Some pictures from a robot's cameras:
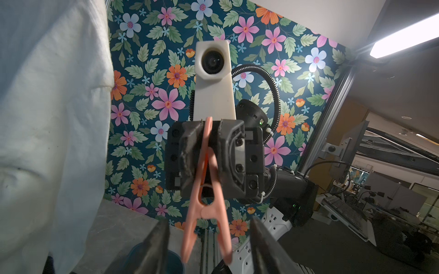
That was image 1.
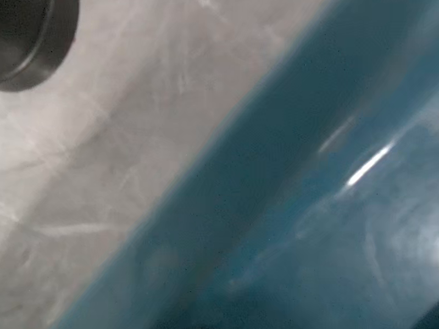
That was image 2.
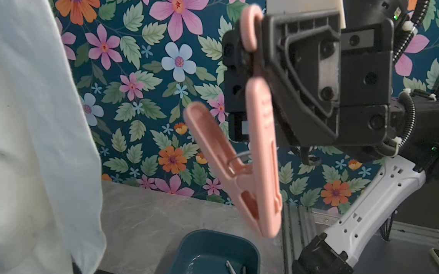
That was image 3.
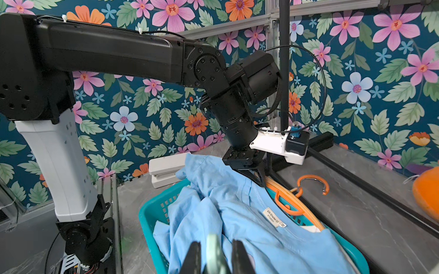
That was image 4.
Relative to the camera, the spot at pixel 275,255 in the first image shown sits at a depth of 64 millimeters.
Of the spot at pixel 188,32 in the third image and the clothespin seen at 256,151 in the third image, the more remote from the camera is the spot at pixel 188,32 in the third image.
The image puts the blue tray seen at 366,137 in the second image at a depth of 81 millimeters.
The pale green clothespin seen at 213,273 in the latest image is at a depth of 74 millimeters.
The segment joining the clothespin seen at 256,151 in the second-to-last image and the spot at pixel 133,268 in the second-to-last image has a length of 548 millimeters.
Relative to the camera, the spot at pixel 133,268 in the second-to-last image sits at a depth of 536 millimeters.
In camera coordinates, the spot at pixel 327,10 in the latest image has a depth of 568 millimeters.
